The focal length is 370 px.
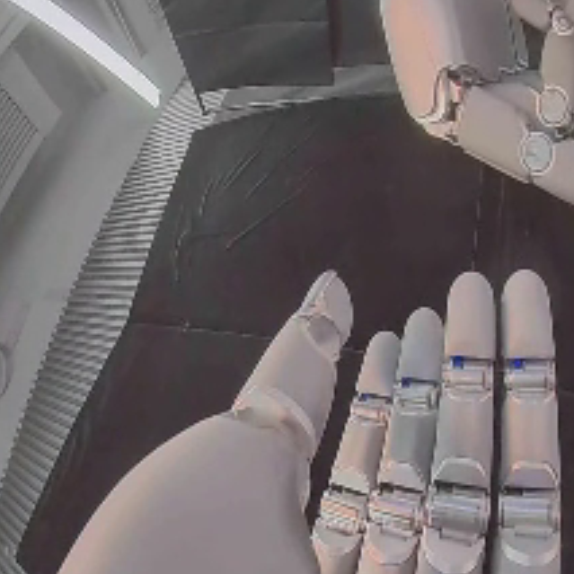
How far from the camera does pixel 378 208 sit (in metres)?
0.943

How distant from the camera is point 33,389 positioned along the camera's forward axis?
1.378m

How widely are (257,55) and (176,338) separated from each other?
0.860 meters

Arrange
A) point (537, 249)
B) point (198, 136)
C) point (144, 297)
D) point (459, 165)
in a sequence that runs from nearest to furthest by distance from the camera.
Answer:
1. point (537, 249)
2. point (459, 165)
3. point (144, 297)
4. point (198, 136)

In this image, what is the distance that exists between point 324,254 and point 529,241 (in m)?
0.492

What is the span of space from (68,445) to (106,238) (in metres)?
0.831

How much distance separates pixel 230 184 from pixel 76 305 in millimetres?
832

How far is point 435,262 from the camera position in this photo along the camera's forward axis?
2.648ft

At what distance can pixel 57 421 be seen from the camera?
3.909 ft

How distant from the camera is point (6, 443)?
4.183 feet

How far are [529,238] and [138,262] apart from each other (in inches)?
50.52

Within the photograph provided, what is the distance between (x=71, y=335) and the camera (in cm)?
139.9

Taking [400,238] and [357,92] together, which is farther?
[357,92]

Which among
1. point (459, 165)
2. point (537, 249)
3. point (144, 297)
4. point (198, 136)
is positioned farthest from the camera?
point (198, 136)

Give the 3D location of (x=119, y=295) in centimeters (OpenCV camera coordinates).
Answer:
(-64.4, -0.1, 134.2)

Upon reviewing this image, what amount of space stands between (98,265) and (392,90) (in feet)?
4.268

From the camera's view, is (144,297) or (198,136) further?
(198,136)

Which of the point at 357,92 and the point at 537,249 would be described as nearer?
the point at 537,249

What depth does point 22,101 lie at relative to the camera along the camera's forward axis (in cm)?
177.7

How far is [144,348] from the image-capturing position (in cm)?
109.8

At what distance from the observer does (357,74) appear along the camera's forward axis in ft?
4.214

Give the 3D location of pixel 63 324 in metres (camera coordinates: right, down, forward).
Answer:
(-1.006, 0.082, 1.471)

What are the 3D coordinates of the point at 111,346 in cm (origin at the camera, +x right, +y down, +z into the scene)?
(-63.2, 14.4, 122.3)
